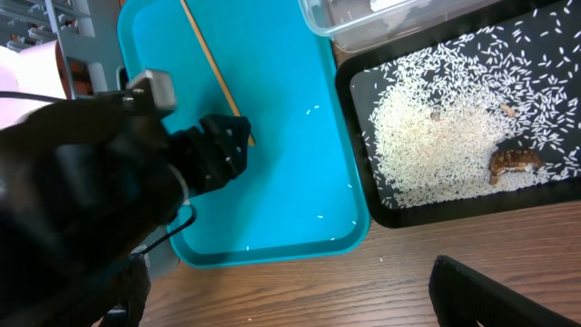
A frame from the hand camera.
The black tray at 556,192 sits 11.0 inches from the camera.
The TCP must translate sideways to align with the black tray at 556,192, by 10.0 inches right.
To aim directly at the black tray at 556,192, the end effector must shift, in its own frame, down.
